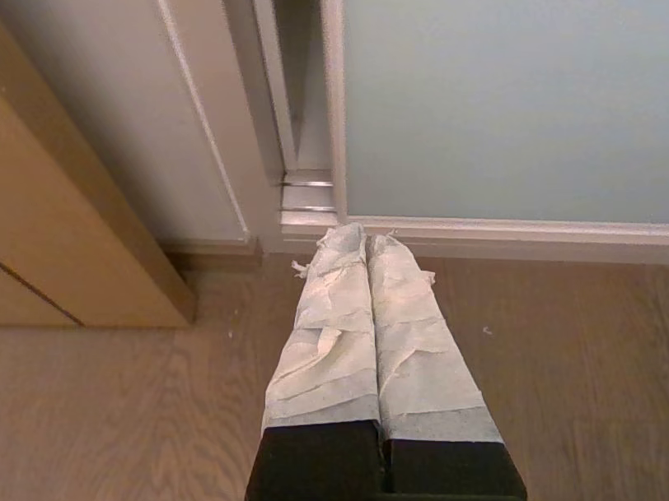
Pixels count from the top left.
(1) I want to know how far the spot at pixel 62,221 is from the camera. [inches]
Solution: About 18.7in
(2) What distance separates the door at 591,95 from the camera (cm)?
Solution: About 52.4cm
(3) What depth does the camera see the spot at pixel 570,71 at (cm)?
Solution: About 49.7cm
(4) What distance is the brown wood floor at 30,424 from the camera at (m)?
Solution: About 0.700m
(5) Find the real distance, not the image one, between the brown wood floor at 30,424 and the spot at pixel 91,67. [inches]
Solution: About 19.7in
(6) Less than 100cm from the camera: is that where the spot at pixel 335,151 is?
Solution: Yes
